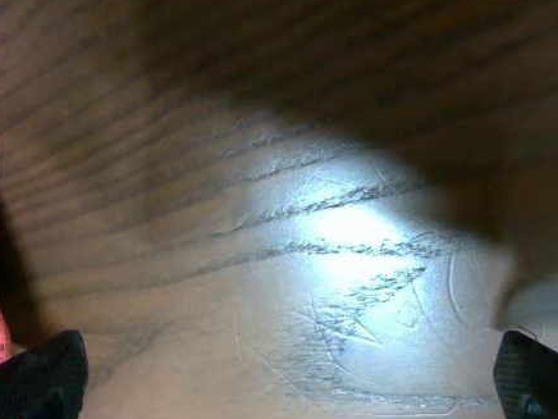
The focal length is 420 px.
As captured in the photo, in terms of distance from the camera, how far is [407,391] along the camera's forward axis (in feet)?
0.389

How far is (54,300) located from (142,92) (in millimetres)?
83

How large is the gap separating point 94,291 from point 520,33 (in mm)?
131

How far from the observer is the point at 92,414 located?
0.165m

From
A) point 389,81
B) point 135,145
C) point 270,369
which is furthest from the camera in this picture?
point 270,369

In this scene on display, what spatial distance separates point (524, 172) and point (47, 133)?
0.115m

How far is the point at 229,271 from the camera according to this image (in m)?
0.115

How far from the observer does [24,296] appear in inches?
5.61

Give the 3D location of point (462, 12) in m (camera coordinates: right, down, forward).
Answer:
(0.034, -0.036, 0.075)

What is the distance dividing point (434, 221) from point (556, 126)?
0.030 m

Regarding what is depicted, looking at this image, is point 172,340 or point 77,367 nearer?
point 77,367

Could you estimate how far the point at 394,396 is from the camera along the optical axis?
12.1 cm

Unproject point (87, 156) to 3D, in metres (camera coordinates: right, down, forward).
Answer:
(-0.050, -0.014, 0.110)

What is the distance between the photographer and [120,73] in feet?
0.319

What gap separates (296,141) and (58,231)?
79 mm

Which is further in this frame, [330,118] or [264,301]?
[264,301]

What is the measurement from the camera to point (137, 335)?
137mm

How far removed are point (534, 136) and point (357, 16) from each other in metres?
0.042

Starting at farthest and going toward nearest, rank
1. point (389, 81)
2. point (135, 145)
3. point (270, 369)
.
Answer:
point (270, 369), point (135, 145), point (389, 81)

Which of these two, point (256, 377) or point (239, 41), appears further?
point (256, 377)

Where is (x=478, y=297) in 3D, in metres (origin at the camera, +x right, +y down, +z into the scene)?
(0.049, 0.022, 0.100)

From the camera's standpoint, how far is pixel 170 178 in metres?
0.106

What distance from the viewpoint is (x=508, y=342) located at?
0.293ft
